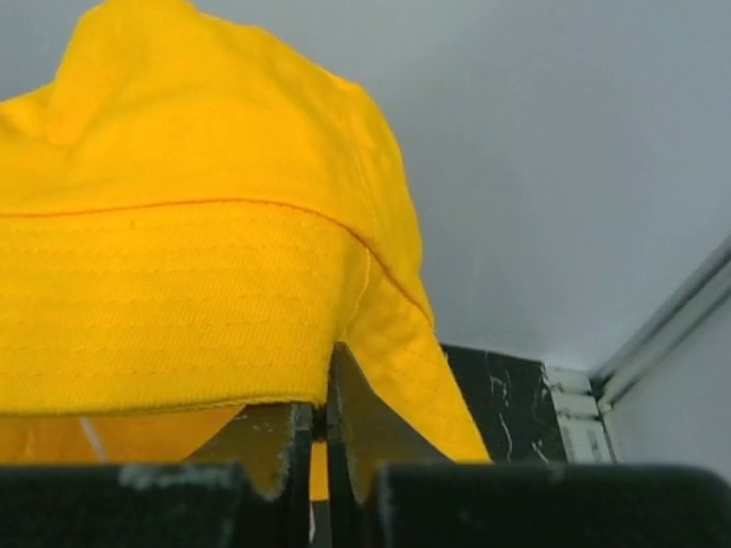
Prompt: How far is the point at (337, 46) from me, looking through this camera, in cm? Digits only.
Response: 40.0

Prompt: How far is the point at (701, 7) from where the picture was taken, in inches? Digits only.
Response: 15.2

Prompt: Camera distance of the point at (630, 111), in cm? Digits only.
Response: 44.1

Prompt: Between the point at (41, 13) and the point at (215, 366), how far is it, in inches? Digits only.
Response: 14.4

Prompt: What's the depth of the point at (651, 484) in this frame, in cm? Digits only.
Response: 3.4

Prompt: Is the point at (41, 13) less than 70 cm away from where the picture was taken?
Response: Yes.

